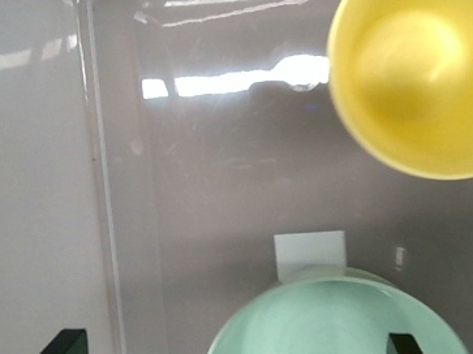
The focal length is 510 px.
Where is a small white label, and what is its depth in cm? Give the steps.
Position in the image: (310, 250)
Endpoints: (275, 259), (345, 254)
Size in pixels = √((345 - 275)² + (259 - 254)²) = 70 px
Real size ≈ 3.6 cm
Depth = focal length · real size / size in pixels = 510 · 3.6 / 70 = 26.2 cm
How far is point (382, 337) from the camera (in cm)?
26.0
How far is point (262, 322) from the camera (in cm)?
26.6
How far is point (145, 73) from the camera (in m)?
0.25
